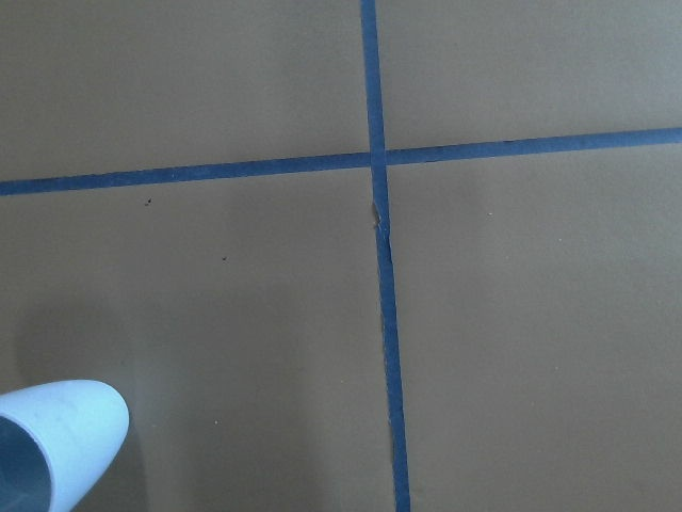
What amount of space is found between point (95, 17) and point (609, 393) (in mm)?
432

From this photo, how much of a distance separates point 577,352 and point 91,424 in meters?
0.304

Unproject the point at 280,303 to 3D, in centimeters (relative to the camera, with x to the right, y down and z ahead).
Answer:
(-4.2, 3.3, 33.5)

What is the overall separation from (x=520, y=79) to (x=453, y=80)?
4.5 cm

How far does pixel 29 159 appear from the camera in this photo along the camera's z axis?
1.111ft

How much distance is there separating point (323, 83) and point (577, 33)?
0.174 m

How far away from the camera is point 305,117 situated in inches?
13.16

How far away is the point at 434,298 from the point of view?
0.332 m

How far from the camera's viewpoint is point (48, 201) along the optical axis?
338 millimetres

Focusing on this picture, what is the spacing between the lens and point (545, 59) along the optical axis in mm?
331

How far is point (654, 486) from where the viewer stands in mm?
328

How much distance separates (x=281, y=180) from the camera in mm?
335

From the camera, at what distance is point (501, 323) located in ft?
1.086

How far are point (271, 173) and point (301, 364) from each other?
5.16 inches

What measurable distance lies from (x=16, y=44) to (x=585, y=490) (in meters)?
0.493

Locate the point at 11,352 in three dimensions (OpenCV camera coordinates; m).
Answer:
(-0.228, 0.068, 0.338)

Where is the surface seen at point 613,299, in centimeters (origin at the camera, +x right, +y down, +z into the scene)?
(18.1, 3.0, 32.9)

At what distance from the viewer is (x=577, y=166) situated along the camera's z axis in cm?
33.0
